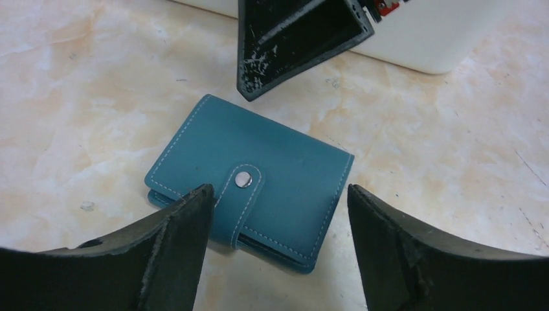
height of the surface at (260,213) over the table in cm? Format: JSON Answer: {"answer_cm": 1.9}
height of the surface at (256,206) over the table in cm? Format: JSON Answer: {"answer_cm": 1.9}
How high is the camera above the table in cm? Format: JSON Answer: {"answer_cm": 16.6}
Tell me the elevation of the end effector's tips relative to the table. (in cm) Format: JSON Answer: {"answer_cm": 2.6}
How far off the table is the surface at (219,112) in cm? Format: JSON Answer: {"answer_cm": 1.8}
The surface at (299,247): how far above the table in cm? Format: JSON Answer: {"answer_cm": 2.0}
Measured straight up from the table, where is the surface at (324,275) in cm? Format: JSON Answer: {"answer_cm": 0.0}
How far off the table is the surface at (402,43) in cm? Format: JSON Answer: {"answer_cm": 2.2}
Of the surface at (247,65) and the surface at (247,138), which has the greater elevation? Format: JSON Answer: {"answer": "surface at (247,65)"}
